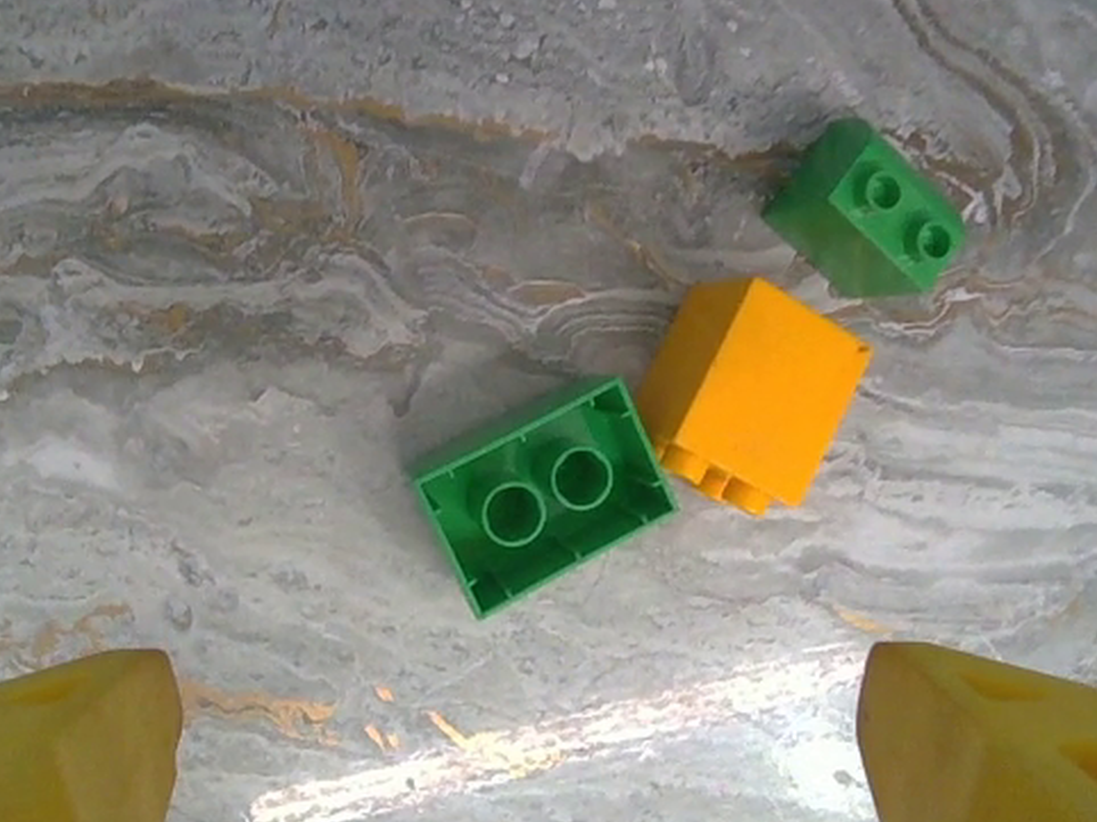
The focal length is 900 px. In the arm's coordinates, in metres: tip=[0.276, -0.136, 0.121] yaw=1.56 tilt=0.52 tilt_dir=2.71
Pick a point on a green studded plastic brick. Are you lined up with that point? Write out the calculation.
Green studded plastic brick: pixel (554, 483)
Spot straight below the gripper: (404, 533)
Gap right in the image ≈ 0.028 m
Gap up in the image ≈ 0.012 m
Image right, in the arm's axes = (cos(yaw), sin(yaw)) = (cos(1.56), sin(1.56)) = (0.011, 1.000)
Image up, in the arm's axes = (-sin(yaw), cos(yaw)) = (-1.000, 0.011)
Move = gap right × image right + gap up × image up = 0.028 × (0.011, 1.000) + 0.012 × (-1.000, 0.011) = (-0.012, 0.028) m
New position = tip + move = (0.276, -0.136) + (-0.012, 0.028) = (0.264, -0.108) m
Distance to move = √((-0.012)² + 0.028²) = 0.030 m
Lined up (within 0.02 m)? 0.030 ≥ 0.02, so no
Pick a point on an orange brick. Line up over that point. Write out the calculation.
Orange brick: pixel (752, 381)
Spot straight below the gripper: (404, 533)
Gap right in the image ≈ 0.067 m
Gap up in the image ≈ 0.033 m
Image right, in the arm's axes = (cos(yaw), sin(yaw)) = (cos(1.56), sin(1.56)) = (0.011, 1.000)
Image up, in the arm's axes = (-sin(yaw), cos(yaw)) = (-1.000, 0.011)
Move = gap right × image right + gap up × image up = 0.067 × (0.011, 1.000) + 0.033 × (-1.000, 0.011) = (-0.032, 0.067) m
New position = tip + move = (0.276, -0.136) + (-0.032, 0.067) = (0.244, -0.069) m
Distance to move = √((-0.032)² + 0.067²) = 0.074 m
Lined up before the move (within 0.02 m)? 0.074 ≥ 0.02, so no
